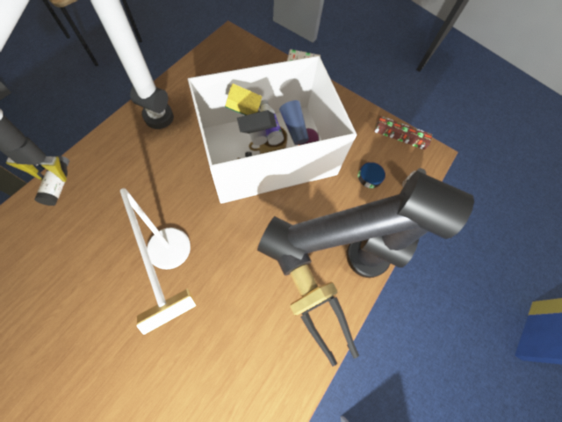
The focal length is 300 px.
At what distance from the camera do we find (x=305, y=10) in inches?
89.44

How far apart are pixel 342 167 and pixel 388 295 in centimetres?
101.5

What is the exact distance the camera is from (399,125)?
1070 mm

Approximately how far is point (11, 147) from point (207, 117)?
53.6 centimetres

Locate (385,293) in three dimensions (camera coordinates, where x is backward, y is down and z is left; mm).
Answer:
(-1717, 471, -597)

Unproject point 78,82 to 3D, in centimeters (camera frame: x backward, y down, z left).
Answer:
(-214.3, -92.0, 144.8)

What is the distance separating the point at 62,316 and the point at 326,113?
3.122 ft

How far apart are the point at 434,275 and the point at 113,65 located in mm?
2638

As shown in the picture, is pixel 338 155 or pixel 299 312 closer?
pixel 299 312

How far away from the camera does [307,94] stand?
1.054 metres

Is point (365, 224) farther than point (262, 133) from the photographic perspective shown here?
No

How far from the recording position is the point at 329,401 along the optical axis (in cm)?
149.4

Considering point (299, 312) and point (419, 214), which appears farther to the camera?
point (299, 312)

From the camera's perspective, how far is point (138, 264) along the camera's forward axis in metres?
0.860

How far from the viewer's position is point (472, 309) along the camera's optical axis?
1717 millimetres

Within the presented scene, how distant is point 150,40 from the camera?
234.7 centimetres

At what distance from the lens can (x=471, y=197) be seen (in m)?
0.548

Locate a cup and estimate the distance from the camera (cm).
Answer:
(294, 121), 85.9 cm

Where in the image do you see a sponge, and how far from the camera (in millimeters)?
(242, 100), 865 millimeters

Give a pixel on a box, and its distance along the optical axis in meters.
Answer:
(403, 133), 1.058 meters
